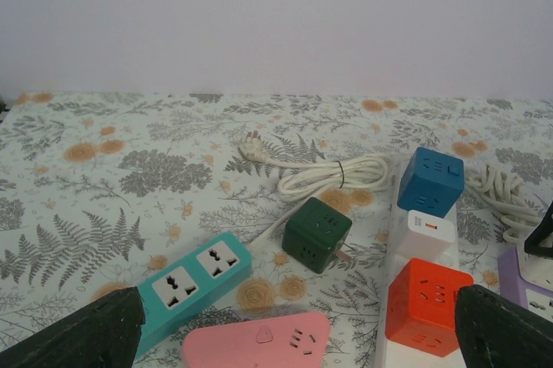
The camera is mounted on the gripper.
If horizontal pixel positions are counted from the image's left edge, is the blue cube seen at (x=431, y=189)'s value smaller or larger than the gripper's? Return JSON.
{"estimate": "larger"}
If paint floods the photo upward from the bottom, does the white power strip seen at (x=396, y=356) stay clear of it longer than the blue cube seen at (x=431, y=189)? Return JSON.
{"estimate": "no"}
